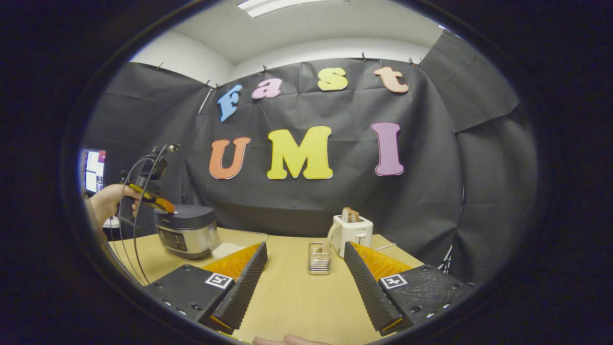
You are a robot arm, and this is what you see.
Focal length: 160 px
**Question:** Ranking the point at x=367, y=223 and the point at x=266, y=188 by distance from the camera, which comes out farther? Answer in JSON.
**Answer:** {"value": "point at x=266, y=188"}

**Question:** Distance of the point at x=359, y=129 from the lens in millimetres? Answer in JSON.
**Answer:** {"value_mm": 757}

**Question:** How distant is the point at x=359, y=129 from the point at x=367, y=223 in millimetres? Answer in JSON.
**Answer:** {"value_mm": 549}

**Question:** How far away does the point at x=234, y=223 sit from the point where this was shot in millimetres? Answer in JSON.
**Answer:** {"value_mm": 882}

